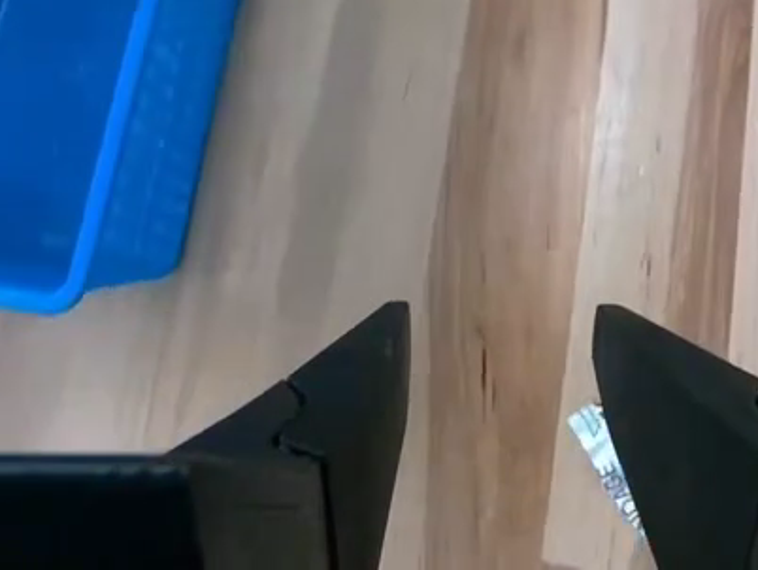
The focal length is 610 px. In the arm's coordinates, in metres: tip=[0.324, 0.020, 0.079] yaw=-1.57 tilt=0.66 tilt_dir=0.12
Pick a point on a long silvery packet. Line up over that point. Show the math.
Long silvery packet: at (585, 421)
Going straight down, the gripper lands at: (509, 375)
Error right in the picture ≈ 0.020 m
Error up in the picture ≈ -0.012 m
Picture right, in the arm's axes = (cos(yaw), sin(yaw)) = (cos(-1.57), sin(-1.57)) = (0.001, -1.000)
Picture up, in the arm's axes = (-sin(yaw), cos(yaw)) = (1.000, 0.001)
Move = error right × picture right + error up × picture up = 0.020 × (0.001, -1.000) + (-0.012) × (1.000, 0.001) = (-0.012, -0.020) m
Target = tip + move = (0.324, 0.020) + (-0.012, -0.020) = (0.312, 0.000) m
Distance to move = √((-0.012)² + (-0.020)²) = 0.023 m
Lined up already (within 0.02 m)? 0.023 ≥ 0.02, so no
